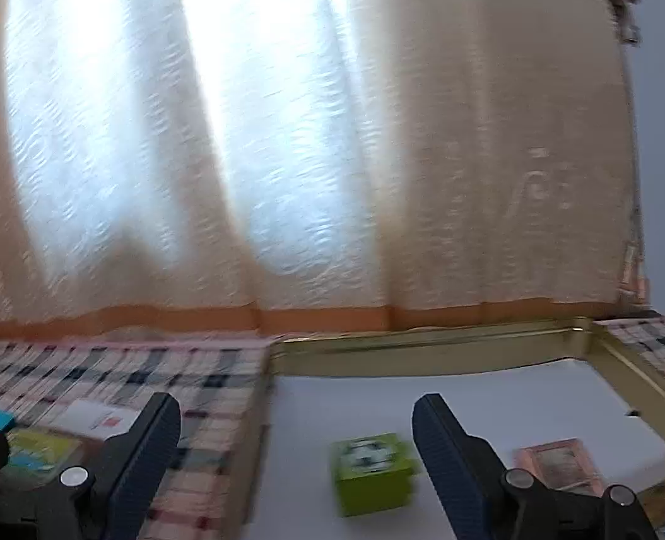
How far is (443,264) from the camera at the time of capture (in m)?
0.393

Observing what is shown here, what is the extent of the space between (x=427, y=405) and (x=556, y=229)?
36.4 cm

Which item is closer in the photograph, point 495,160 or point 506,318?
point 495,160

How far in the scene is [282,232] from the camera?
0.382 metres

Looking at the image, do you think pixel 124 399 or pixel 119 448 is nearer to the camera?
pixel 119 448

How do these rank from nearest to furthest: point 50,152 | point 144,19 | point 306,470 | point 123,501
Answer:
1. point 123,501
2. point 306,470
3. point 144,19
4. point 50,152

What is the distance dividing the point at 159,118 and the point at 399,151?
239mm

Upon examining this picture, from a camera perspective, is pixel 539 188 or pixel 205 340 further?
pixel 205 340

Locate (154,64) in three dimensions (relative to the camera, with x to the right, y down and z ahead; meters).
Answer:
(-0.168, -0.207, 0.315)

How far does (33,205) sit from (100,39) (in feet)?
0.701

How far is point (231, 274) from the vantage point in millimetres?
403

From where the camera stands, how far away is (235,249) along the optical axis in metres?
0.394

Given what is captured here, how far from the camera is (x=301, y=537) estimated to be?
6.65 inches

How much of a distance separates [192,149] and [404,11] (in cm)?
25.3

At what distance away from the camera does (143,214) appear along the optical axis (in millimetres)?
389

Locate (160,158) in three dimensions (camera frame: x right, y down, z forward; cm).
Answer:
(-17.0, -11.5, 35.1)

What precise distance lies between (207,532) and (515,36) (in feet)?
1.576

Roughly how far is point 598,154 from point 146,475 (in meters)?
0.473

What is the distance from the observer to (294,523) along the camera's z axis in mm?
178

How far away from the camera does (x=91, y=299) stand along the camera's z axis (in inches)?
16.62

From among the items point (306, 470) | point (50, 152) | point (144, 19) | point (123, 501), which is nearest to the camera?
point (123, 501)

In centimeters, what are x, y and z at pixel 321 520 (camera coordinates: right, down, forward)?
(-0.3, 13.6, 18.0)

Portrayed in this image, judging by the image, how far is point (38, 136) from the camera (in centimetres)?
33.5
